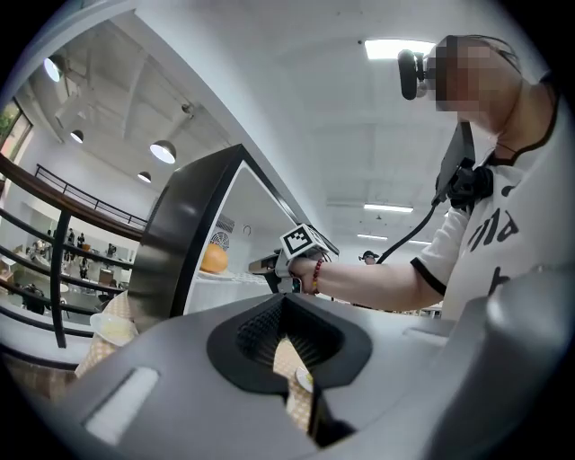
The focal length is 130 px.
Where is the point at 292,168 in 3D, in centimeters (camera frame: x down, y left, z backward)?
(-98.2, -12.0, -208.6)

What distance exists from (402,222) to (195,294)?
5948 mm

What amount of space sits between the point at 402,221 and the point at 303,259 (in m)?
5.66

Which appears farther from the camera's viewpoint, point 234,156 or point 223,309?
point 234,156

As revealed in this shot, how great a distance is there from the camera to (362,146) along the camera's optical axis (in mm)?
2411

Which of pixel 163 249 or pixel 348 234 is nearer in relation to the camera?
pixel 163 249

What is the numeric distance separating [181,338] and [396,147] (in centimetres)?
358.6

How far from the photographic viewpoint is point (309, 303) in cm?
8.8

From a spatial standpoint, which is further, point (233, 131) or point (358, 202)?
point (358, 202)

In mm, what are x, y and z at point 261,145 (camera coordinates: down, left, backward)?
(-946, 260, -1374)

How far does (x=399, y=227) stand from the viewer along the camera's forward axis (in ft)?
14.53

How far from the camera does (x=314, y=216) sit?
330.2 cm

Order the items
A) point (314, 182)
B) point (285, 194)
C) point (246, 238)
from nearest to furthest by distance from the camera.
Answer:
point (246, 238)
point (285, 194)
point (314, 182)

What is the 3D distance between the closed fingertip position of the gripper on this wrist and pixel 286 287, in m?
0.17

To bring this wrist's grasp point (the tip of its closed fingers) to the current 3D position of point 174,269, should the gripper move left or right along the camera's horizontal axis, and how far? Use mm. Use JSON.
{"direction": "left", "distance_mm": 168}

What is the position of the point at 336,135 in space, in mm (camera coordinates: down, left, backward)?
(-1934, -1059, -2369)

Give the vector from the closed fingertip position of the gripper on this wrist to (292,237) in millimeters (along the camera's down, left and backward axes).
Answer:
(-34, -8, -183)

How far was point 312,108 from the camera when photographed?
1.97 meters

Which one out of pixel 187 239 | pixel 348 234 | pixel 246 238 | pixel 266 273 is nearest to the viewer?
pixel 187 239

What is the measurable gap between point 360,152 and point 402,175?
50.53 inches

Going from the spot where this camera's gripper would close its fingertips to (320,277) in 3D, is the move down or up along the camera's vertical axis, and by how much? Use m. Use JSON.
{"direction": "down", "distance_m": 0.043}

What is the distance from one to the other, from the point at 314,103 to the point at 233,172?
2.78 m

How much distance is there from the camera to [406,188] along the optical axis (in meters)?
2.89

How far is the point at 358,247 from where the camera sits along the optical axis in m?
5.76

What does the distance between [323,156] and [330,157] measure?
152mm

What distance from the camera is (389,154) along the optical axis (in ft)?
7.58

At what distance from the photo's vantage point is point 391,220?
4196 mm
